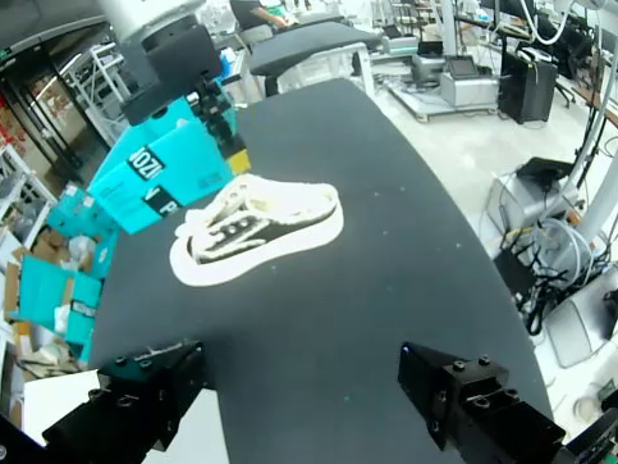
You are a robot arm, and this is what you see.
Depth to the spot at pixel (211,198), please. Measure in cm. 51.0cm from the camera.
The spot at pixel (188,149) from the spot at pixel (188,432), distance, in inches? 17.0in
